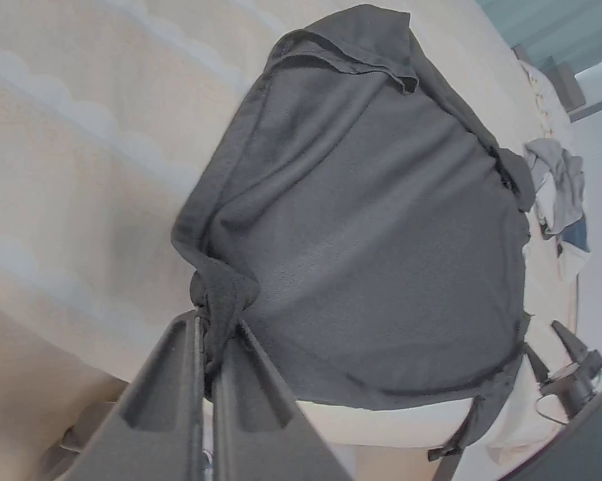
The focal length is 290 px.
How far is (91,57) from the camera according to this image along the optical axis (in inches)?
3.99

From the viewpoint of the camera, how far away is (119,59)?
0.365 feet

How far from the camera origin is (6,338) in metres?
0.33

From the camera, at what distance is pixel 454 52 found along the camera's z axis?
0.42 meters

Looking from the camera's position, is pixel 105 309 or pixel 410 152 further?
pixel 410 152

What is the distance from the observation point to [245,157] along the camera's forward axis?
15.6cm

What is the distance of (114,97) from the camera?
0.11 m

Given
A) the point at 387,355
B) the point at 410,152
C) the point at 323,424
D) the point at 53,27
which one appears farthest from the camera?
the point at 410,152

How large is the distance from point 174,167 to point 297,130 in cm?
8.5

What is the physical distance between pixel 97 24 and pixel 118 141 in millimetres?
75

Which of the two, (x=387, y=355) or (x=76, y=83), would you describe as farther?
(x=387, y=355)

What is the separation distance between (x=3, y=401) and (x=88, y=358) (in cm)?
49.1

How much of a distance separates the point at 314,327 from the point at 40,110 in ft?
0.62

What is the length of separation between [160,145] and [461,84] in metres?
0.46

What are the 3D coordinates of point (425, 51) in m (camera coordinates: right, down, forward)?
(0.181, -0.231, 0.336)

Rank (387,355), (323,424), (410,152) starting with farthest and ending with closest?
(410,152) > (387,355) > (323,424)

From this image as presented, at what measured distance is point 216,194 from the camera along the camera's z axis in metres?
0.14

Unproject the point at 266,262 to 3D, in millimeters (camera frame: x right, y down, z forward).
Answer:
(-18, 12, 161)

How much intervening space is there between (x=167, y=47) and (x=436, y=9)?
0.57m

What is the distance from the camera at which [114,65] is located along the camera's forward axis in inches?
4.32

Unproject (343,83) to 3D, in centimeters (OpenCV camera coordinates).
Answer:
(3.9, -11.9, 21.2)

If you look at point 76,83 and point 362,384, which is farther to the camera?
point 362,384

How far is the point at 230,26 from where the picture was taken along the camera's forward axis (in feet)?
0.51
